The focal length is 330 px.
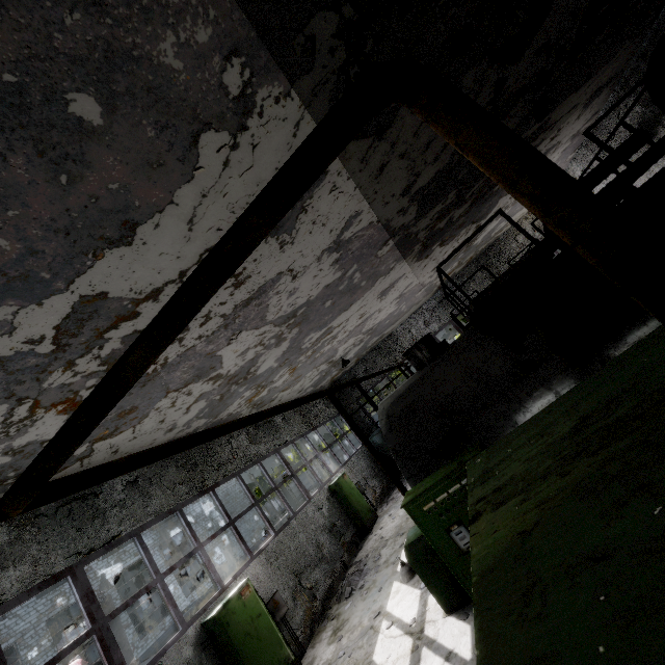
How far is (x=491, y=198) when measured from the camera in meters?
12.3

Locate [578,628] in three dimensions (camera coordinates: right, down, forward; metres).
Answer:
(0.54, 0.65, 0.73)

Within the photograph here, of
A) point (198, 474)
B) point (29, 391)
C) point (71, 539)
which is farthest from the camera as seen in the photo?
point (198, 474)

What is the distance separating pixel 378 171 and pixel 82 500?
9.54m

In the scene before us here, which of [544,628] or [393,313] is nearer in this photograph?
[544,628]

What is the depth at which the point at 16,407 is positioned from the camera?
15.9 ft

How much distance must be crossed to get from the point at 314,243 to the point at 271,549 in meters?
9.48

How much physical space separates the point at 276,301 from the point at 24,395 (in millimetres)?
4523

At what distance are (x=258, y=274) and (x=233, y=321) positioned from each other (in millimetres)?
1350

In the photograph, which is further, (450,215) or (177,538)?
(177,538)

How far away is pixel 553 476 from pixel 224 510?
10.9 m

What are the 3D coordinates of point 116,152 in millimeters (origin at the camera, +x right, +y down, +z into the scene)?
(-2002, -1674, 3088)

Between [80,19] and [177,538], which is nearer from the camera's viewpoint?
[80,19]

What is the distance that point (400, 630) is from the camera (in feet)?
22.4

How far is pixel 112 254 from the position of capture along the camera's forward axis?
12.8 feet

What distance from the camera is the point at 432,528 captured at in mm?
4379

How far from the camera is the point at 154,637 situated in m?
26.0

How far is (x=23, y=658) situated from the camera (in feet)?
67.7

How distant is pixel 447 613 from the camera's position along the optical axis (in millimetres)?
6219

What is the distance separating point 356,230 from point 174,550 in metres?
41.1

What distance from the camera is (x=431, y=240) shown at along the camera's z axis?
11.5 m

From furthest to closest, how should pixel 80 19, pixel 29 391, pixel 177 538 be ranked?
pixel 177 538, pixel 29 391, pixel 80 19

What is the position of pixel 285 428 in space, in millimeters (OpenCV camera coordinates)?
(-2224, 4521, 15641)
